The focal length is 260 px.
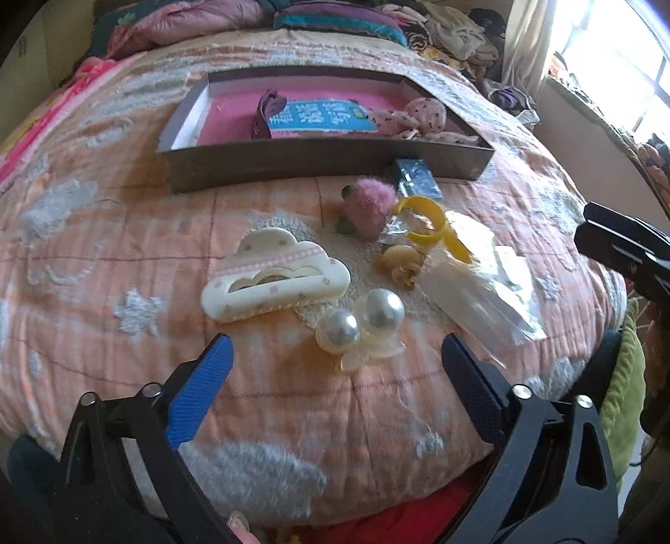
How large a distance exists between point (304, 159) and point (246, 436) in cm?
18.2

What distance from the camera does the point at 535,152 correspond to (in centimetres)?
32.7

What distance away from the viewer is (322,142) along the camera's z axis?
16.7 cm

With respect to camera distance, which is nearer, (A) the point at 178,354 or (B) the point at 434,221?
(A) the point at 178,354

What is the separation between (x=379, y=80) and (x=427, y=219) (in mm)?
300

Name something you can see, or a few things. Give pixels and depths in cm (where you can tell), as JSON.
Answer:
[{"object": "pink floor", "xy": [234, 119], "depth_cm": 23.6}, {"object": "double pearl clip", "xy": [361, 321], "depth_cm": 12.1}, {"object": "pink pompom", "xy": [372, 202], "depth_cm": 15.8}, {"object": "dotted scrunchie", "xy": [421, 117], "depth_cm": 22.5}, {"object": "window", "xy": [633, 61]}]

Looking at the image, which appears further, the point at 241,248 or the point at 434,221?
the point at 434,221

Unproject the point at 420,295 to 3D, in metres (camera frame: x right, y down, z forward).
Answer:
(0.055, 0.016, 0.162)

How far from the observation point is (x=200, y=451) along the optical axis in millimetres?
100

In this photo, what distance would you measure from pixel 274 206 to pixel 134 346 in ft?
0.43

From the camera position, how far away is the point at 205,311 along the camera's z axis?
0.11m

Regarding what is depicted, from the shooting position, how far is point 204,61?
14.31 inches

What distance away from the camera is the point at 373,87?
1.051 feet

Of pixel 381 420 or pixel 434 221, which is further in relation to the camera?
pixel 434 221

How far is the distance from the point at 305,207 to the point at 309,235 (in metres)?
0.03

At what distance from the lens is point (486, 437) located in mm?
62

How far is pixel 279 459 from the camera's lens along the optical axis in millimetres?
107

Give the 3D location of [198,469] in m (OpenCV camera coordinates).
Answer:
(-0.074, 0.108, 0.096)
